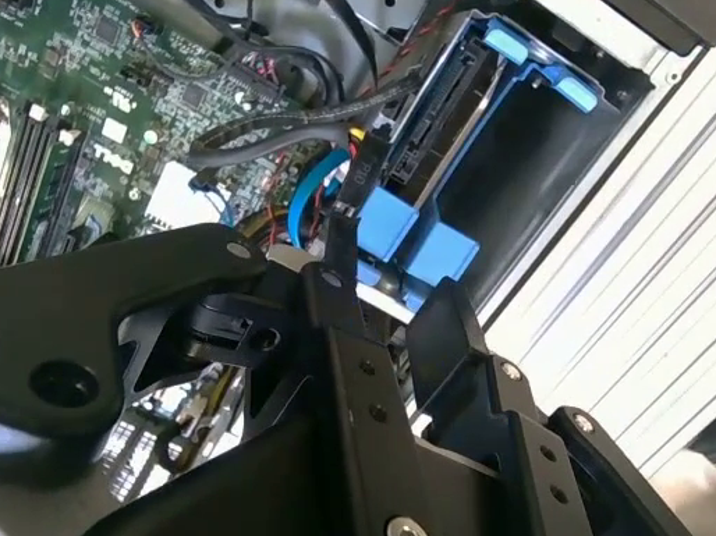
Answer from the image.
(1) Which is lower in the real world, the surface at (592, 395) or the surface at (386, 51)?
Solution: It's the surface at (592, 395).
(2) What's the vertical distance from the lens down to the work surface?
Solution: The camera is at 374 millimetres.
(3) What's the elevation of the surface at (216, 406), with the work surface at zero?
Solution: It's 59 millimetres up.
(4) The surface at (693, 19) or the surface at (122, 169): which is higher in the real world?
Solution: It's the surface at (693, 19).
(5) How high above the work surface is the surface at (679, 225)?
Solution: Its height is 0 millimetres.
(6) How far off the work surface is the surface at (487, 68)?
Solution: It's 151 millimetres up.
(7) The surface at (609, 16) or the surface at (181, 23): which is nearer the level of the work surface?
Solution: It's the surface at (181, 23).
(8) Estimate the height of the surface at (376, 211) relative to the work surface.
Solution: It's 158 millimetres up.
